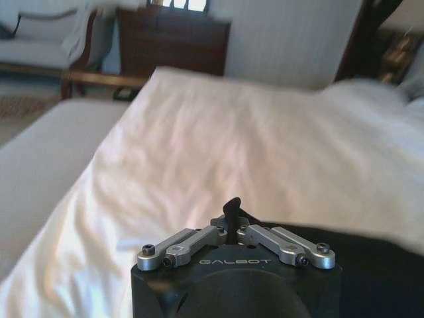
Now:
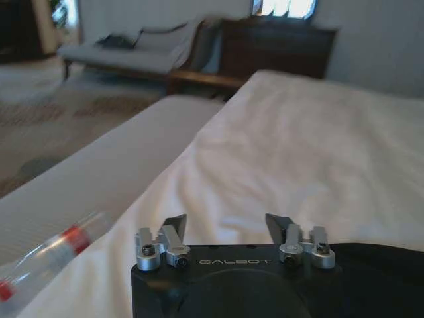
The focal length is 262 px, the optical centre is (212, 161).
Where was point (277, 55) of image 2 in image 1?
[179, 46]
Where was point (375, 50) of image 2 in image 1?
[265, 40]
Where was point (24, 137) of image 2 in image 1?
out of view
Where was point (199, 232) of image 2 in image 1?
[98, 263]
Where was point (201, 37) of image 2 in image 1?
[96, 27]
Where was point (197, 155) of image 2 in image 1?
[94, 179]
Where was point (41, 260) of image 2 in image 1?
out of view
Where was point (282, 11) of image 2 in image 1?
[182, 3]
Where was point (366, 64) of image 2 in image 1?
[260, 53]
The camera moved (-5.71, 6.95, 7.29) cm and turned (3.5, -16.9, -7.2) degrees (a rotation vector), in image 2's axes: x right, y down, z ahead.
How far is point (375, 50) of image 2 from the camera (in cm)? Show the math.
Match in image 1: (265, 40)
Lens distortion: small
Corrected for the turn = (265, 40) rotated by (-3.5, 16.9, 7.2) degrees = (366, 59)
Parallax in x = 366 − 375 = -9 px, too small to triangulate
Estimated depth ≈ 272.3 cm
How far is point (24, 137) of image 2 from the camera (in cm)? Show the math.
Match in image 1: out of view, so can't triangulate
Estimated depth ≈ 179.2 cm
